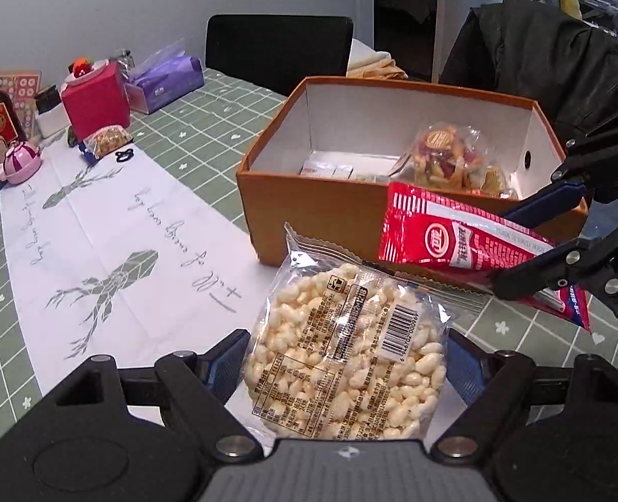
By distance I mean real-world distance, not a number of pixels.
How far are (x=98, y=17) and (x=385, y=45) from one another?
2637 millimetres

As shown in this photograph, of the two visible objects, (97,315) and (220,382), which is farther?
(97,315)

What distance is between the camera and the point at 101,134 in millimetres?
582

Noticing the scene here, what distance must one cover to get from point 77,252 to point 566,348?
56.6 cm

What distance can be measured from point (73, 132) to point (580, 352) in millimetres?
898

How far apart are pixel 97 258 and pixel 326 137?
338 mm

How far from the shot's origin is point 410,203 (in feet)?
0.605

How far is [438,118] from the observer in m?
0.428

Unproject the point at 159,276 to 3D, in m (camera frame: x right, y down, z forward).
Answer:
(-0.163, 0.028, 0.389)

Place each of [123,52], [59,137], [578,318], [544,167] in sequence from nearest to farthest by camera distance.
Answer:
[578,318] → [544,167] → [59,137] → [123,52]

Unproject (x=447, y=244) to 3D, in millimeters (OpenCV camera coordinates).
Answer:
(65, -3, 171)

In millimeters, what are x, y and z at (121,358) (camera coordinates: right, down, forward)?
(-182, 103, 322)

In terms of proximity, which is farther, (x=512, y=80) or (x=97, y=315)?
(x=512, y=80)

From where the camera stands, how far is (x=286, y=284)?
14.8cm

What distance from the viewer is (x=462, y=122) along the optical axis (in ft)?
1.385

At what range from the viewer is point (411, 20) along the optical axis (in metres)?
2.937

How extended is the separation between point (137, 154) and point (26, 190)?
25.7cm

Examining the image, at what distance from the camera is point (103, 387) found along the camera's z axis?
78 millimetres

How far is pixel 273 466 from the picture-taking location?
0.054 m

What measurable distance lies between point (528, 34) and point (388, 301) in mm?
772

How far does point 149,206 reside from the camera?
475 millimetres

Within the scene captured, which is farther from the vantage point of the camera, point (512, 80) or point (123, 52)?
point (123, 52)

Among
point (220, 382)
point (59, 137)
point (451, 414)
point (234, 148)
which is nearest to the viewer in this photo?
point (220, 382)
